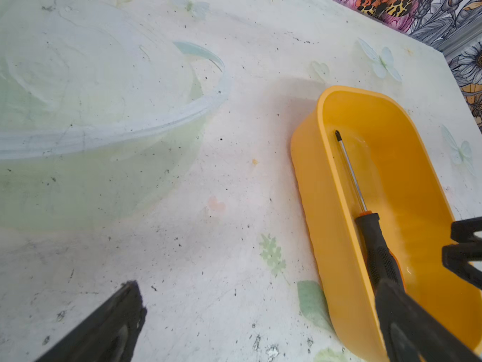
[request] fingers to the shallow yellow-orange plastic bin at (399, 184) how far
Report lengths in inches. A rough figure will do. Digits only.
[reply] 11
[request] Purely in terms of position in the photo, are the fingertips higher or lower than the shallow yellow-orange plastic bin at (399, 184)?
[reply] lower
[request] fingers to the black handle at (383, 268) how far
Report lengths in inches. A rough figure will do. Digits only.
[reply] 8
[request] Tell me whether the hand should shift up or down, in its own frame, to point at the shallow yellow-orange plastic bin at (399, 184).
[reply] down
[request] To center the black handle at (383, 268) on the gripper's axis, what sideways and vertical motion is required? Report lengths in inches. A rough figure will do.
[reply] right: 5; down: 4
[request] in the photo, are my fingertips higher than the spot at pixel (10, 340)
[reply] yes
